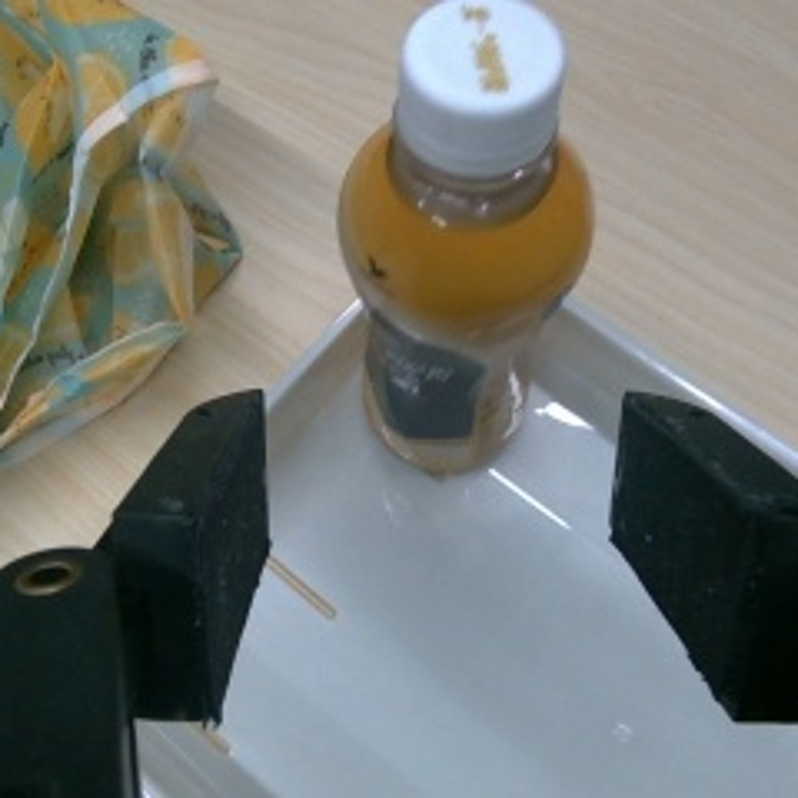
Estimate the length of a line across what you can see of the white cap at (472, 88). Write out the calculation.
Real size ≈ 2.8 cm
Edges: (400, 88), (560, 88)
Size in pixels = 560 - 400 = 160 px
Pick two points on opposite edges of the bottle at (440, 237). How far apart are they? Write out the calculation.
Real size ≈ 5.5 cm
Edges: (340, 237), (590, 237)
Size in pixels = 590 - 340 = 250 px
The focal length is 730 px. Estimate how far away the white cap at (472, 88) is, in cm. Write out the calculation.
Distance = focal length · real size / size in pixels = 730 · 2.8 / 160 = 12.8 cm
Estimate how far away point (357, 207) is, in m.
0.159
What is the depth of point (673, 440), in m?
0.087
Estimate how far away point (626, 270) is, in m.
0.305
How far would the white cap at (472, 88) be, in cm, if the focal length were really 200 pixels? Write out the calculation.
Distance = focal length · real size / size in pixels = 200 · 2.8 / 160 = 3.5 cm
